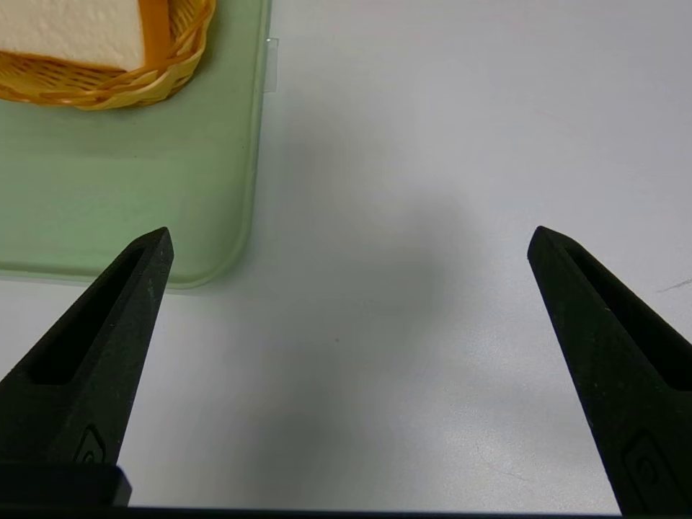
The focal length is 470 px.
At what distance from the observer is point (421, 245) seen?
9.01 inches

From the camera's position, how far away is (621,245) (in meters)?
0.22

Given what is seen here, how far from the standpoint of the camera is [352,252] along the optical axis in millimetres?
233

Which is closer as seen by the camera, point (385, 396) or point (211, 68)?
point (385, 396)

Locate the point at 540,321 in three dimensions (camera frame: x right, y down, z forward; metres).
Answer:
(0.087, 0.028, 0.218)

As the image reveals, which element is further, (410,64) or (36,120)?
(36,120)

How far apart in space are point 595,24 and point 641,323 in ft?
0.65

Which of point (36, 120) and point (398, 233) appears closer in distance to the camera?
point (398, 233)

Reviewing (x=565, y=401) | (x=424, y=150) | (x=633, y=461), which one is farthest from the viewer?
(x=424, y=150)

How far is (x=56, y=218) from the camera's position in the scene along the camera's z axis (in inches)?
10.06

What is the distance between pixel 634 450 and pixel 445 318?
0.469 ft

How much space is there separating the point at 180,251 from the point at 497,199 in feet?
0.53

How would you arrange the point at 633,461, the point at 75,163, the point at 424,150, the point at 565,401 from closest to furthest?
the point at 633,461 → the point at 565,401 → the point at 424,150 → the point at 75,163

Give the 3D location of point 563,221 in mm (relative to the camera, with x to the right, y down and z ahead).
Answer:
(99, -17, 222)

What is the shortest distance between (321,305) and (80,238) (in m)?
0.14

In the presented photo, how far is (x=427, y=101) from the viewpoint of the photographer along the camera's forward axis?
237 mm

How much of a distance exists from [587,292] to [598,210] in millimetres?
143

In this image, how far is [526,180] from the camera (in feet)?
0.74

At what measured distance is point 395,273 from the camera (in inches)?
9.02

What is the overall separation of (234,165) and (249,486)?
0.538 feet

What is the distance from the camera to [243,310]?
0.778ft

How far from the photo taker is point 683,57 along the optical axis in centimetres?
22.3

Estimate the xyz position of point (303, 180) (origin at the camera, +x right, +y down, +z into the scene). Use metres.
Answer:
(-0.023, -0.041, 0.241)
